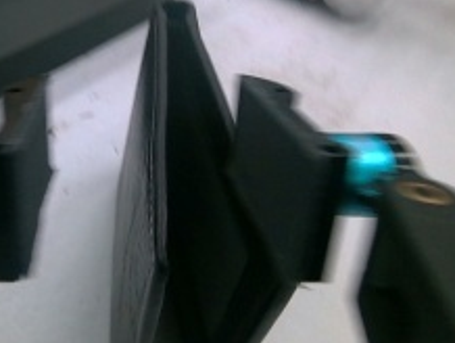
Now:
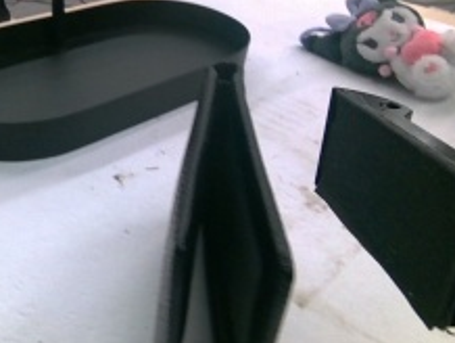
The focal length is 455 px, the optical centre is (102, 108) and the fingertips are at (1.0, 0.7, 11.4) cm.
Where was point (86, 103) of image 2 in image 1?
[8, 47]
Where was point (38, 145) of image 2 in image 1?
out of view
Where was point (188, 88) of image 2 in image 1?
[118, 19]
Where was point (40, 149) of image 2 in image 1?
out of view
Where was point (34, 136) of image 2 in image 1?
out of view
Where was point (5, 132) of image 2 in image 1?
out of view
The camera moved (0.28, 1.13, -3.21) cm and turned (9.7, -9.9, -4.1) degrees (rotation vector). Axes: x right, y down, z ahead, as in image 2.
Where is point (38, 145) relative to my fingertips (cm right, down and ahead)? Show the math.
In image 1: out of view, so can't triangulate
Depth ≈ 28.9 cm
Right of the camera = (x - centre x) × depth / focal length = (38 - 102) × 28.9 / 455 = -4.1 cm
Down from the camera = (y - centre y) × depth / focal length = (145 - 108) × 28.9 / 455 = 2.4 cm
From the fingertips = (right, down, depth) - fingertips = (-4.1, 2.4, 28.9) - (1.0, 0.7, 11.4) = (-5.1, 1.7, 17.5) cm
Between the fingers? no
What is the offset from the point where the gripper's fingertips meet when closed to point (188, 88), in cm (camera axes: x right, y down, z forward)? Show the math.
In image 1: (118, 19)
Lens distortion: small
Without the rotation = (118, 19) rotated by (-9.7, 9.9, 4.1) degrees = (201, 100)
Shift in x = 201 - 188 = 13 px
Pixels from centre = 201 - 102 = 99 px
Depth = (focal length × move right - pixels from centre × move ahead) / shift = (455 × 0.28 - 99 × (-3.21)) / 13 = (127.4 - (-317.79)) / 13 = 445.19 / 13 = 34.2 cm
Right of the camera = (x - centre x) × depth / focal length = (188 - 102) × 34.2 / 455 = 6.5 cm
Down from the camera = (y - centre y) × depth / focal length = (88 - 108) × 34.2 / 455 = -1.5 cm
From the fingertips = (right, down, depth) - fingertips = (6.5, -1.5, 34.2) - (1.0, 0.7, 11.4) = (5.5, -2.2, 22.8) cm
Between the fingers? no
